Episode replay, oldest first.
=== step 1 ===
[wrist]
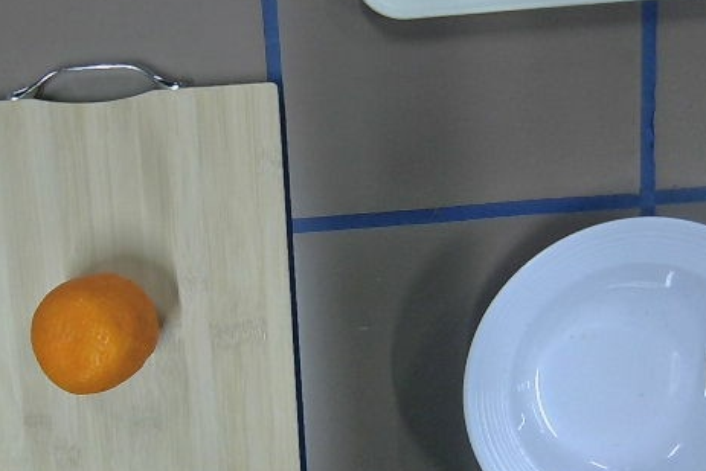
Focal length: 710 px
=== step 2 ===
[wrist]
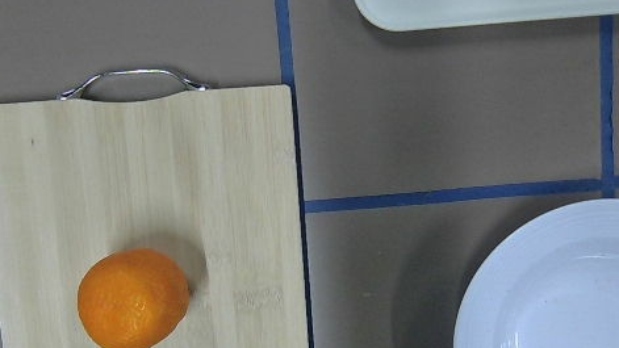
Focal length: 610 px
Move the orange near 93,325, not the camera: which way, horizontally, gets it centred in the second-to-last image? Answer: right
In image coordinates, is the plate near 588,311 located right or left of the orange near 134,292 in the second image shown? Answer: right
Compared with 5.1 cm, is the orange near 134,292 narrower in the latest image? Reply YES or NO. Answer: NO
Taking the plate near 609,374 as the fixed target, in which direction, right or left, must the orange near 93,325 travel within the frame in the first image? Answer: right
